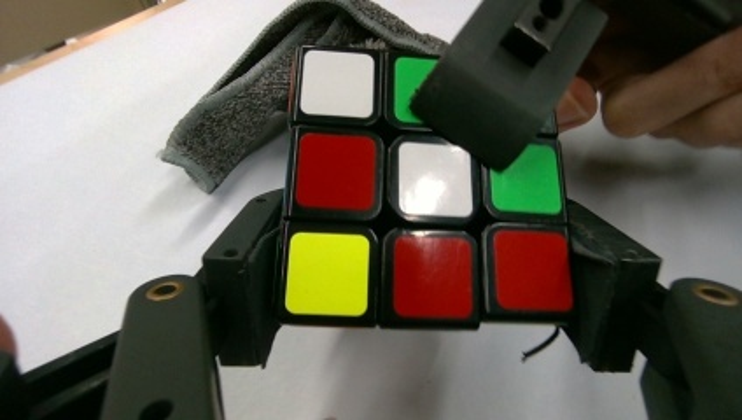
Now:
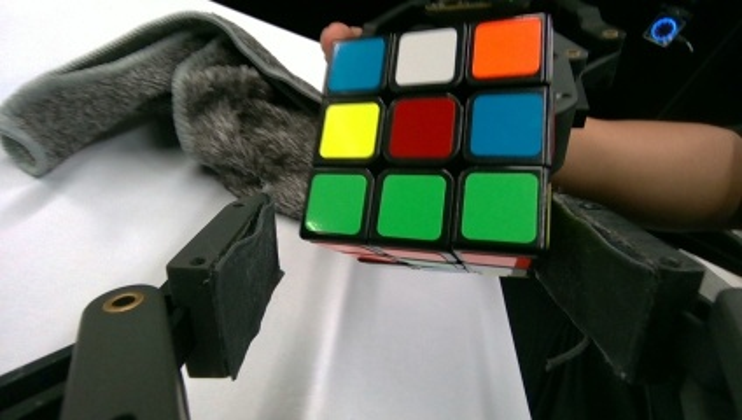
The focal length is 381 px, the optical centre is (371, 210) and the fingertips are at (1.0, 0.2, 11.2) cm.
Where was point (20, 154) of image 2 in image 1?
[195, 175]
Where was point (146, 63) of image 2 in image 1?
[274, 66]
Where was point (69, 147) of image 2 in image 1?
[229, 161]
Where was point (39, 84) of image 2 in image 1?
[192, 112]
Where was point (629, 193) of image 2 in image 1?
out of view
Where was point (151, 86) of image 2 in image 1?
[281, 88]
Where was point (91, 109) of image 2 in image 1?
[237, 123]
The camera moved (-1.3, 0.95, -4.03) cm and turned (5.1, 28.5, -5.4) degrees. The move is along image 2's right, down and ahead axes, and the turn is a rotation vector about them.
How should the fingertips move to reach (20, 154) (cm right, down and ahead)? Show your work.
In image 1: (195, 175)
Lens distortion: small
Without the rotation = (195, 175) rotated by (-5.1, -28.5, 5.4) degrees = (-130, 164)
Parallax in x = -130 - 20 = -150 px
Pixels from centre = -130 - 371 = -501 px
Depth = (focal length · move right - pixels from centre · move ahead) / parallax = (381 · (-1.3) - (-501) · (-4.03)) / (-150) = (-495.3 - 2019.03) / (-150) = -2514.33 / (-150) = 16.8 cm
Right of the camera = (x - centre x) · depth / focal length = (20 - 371) · 16.8 / 381 = -15.5 cm
Down from the camera = (y - centre y) · depth / focal length = (154 - 210) · 16.8 / 381 = -2.5 cm
From the fingertips = (right, down, depth) - fingertips = (-15.5, -2.5, 16.8) - (1.0, 0.2, 11.2) = (-16.5, -2.7, 5.6) cm
Between the fingers? no
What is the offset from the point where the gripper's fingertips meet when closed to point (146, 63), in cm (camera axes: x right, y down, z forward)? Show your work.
In image 1: (274, 66)
Lens distortion: small
Without the rotation = (274, 66) rotated by (-5.1, -28.5, 5.4) degrees = (47, 47)
Parallax in x = 47 - 146 = -99 px
Pixels from centre = 47 - 371 = -324 px
Depth = (focal length · move right - pixels from centre · move ahead) / parallax = (381 · (-1.3) - (-324) · (-4.03)) / (-99) = (-495.3 - 1305.72) / (-99) = -1801.02 / (-99) = 18.2 cm
Right of the camera ≈ -10.9 cm
Down from the camera ≈ -7.1 cm
From the fingertips = (right, down, depth) - fingertips = (-10.9, -7.1, 18.2) - (1.0, 0.2, 11.2) = (-11.9, -7.3, 7.0) cm
Between the fingers? no
